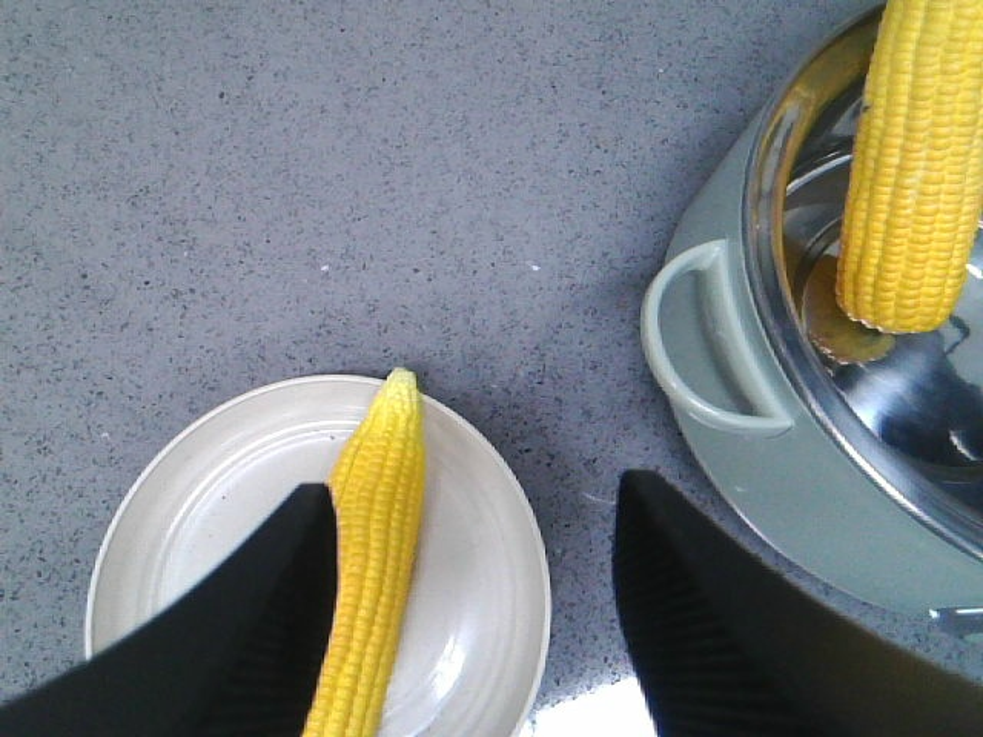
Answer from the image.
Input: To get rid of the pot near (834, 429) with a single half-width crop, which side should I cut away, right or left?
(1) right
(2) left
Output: (1) right
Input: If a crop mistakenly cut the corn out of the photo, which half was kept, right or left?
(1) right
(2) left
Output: (2) left
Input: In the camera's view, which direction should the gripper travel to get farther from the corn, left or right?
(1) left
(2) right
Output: (1) left
